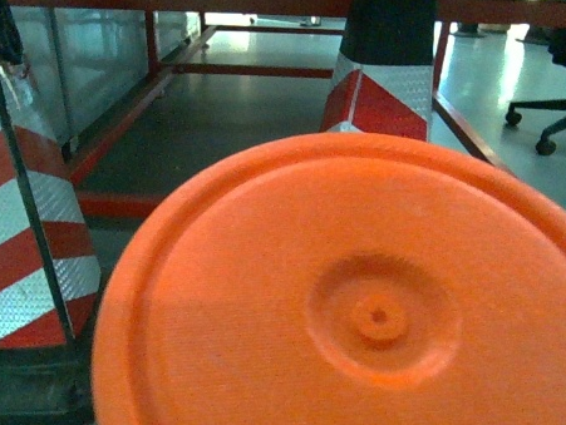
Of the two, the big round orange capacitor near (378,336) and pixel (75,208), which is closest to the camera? the big round orange capacitor near (378,336)
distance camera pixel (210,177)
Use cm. about 7.6 centimeters
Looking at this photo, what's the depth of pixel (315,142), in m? about 0.076 meters
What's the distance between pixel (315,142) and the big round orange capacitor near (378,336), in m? about 0.030 meters
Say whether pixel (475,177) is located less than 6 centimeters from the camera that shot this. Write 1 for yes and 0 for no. 0
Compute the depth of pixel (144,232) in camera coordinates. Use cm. about 7.5 centimeters
